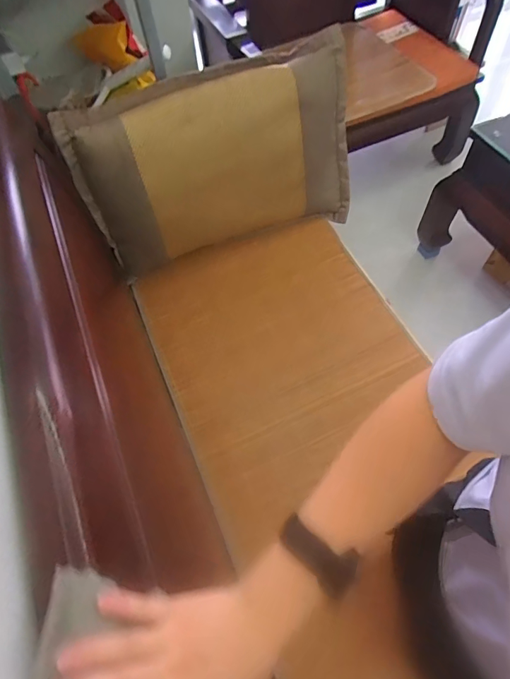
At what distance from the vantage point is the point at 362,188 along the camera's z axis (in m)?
1.817

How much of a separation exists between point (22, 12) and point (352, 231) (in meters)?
1.442

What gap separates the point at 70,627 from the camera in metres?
0.279

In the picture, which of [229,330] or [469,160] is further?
[469,160]

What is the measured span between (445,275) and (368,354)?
933 millimetres

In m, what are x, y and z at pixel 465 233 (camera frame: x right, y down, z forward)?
(0.779, -0.393, 1.526)

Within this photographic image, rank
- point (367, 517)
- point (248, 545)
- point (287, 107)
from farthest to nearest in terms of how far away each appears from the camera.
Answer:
point (287, 107) → point (248, 545) → point (367, 517)

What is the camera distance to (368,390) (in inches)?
35.42

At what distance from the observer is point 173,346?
3.376ft

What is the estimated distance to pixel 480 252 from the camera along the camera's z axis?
1567mm

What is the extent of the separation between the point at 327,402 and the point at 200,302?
1.345 feet

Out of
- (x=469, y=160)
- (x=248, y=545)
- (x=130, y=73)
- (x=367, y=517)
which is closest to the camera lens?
(x=367, y=517)

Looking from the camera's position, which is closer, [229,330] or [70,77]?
[229,330]

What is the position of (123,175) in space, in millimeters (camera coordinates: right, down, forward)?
(-301, -377, 949)

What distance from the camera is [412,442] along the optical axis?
11.87 inches

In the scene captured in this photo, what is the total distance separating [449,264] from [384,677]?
139.4 cm

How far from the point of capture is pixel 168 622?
296mm

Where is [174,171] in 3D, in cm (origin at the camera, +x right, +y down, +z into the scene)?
(-19.4, -40.3, 98.9)

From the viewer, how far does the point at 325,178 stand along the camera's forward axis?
46.02 inches

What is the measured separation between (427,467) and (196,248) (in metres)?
0.963

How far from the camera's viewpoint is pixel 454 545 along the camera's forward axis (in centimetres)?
39.5

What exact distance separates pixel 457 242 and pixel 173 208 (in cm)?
110.8

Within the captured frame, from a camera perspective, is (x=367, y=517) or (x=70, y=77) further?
(x=70, y=77)
